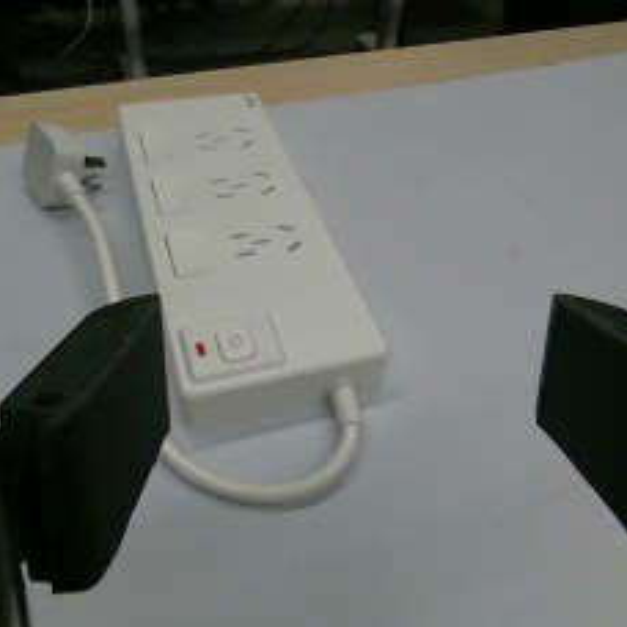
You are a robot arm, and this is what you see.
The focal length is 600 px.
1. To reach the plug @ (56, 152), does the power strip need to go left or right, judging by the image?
left
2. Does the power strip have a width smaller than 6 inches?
yep
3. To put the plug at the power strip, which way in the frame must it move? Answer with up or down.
down
